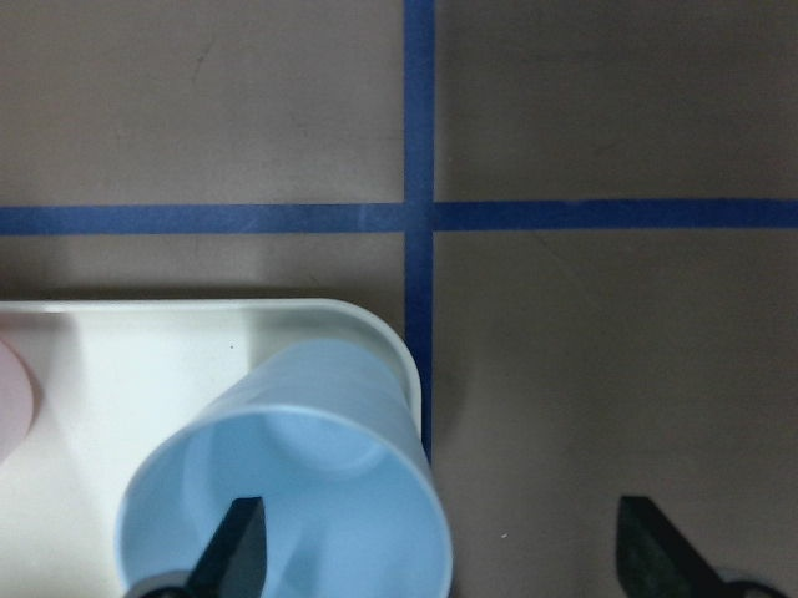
How far above or below the gripper's pointing line is the light blue cup in the wrist camera image? Answer in inches. Answer: Up: 0.1 inches
Estimate the distance from the camera to the light blue cup. Answer in inches. Answer: Around 8.4 inches
What's the left-right separation from the fingertips to the light blue cup? Answer in inches. Answer: Left: 1.8 inches
